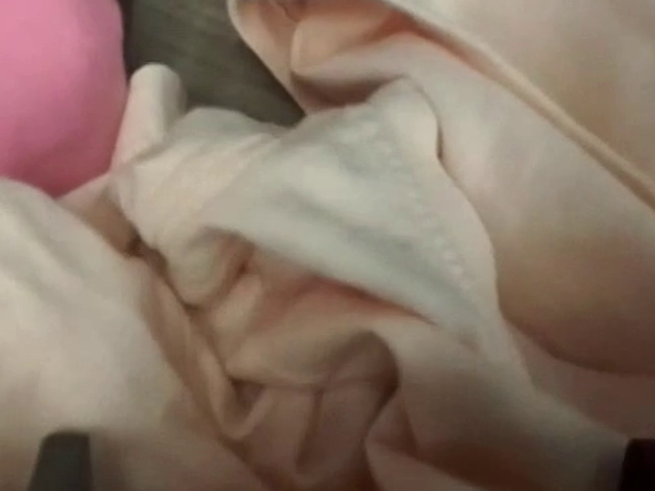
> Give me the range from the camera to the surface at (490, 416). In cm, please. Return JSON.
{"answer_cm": 16.8}
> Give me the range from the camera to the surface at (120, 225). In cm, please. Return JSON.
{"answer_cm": 18.2}
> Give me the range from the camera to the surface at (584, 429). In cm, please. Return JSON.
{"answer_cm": 17.0}
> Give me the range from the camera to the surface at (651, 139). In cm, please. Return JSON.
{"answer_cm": 21.9}
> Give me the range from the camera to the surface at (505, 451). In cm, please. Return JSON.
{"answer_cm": 16.8}
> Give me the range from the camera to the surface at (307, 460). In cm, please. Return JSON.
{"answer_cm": 17.5}
